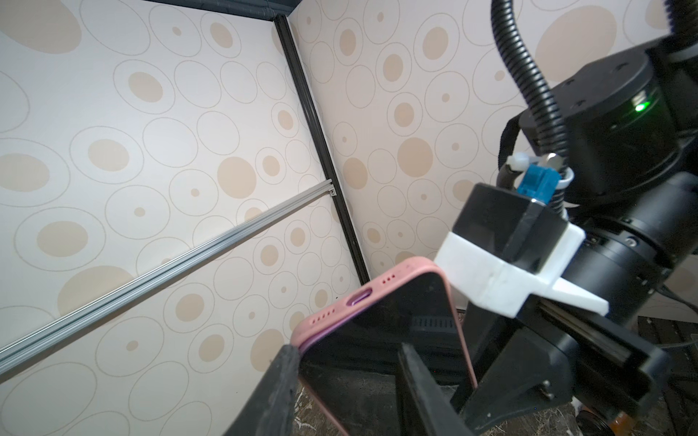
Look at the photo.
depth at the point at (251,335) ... 0.669m
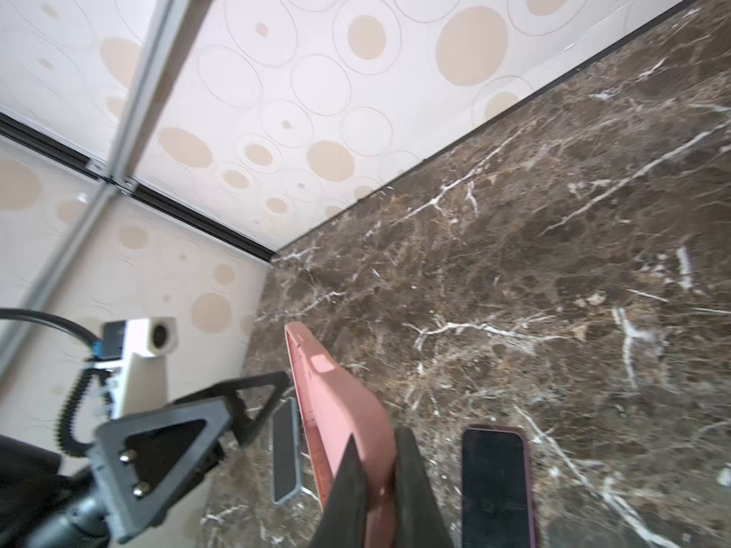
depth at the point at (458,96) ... 0.512m
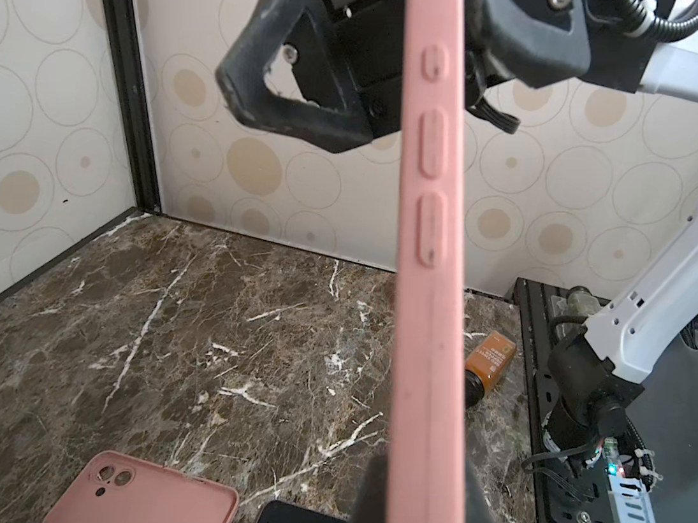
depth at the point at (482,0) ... 0.089m
